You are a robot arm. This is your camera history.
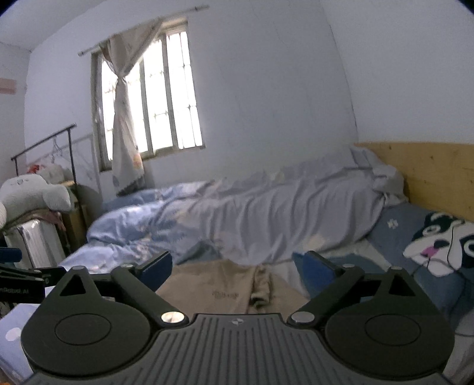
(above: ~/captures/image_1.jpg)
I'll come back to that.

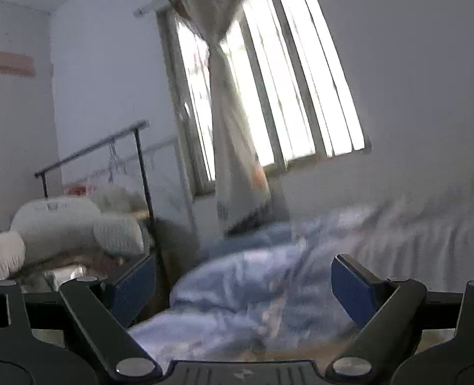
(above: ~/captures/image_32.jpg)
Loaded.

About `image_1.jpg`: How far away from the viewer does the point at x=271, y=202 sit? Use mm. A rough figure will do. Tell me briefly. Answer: Approximately 1100 millimetres.
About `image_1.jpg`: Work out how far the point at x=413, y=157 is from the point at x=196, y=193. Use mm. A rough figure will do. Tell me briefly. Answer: Around 1228 millimetres, point to point.
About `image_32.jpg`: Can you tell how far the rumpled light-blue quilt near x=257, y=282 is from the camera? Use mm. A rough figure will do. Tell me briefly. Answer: 1219 millimetres.
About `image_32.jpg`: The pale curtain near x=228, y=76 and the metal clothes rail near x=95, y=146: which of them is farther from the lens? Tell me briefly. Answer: The metal clothes rail sits farther back.
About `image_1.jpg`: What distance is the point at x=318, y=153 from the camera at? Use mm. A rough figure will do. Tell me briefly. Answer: The point at x=318, y=153 sits about 1485 millimetres away.
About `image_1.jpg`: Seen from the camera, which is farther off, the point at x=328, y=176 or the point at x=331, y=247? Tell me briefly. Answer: the point at x=328, y=176
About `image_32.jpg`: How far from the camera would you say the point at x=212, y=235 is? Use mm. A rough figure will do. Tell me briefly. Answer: The point at x=212, y=235 sits about 1850 millimetres away.
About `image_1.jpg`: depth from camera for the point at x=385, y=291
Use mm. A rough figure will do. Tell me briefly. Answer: It's about 60 millimetres away.
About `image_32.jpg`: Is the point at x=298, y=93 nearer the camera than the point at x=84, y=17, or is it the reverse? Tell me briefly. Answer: The point at x=298, y=93 is closer.
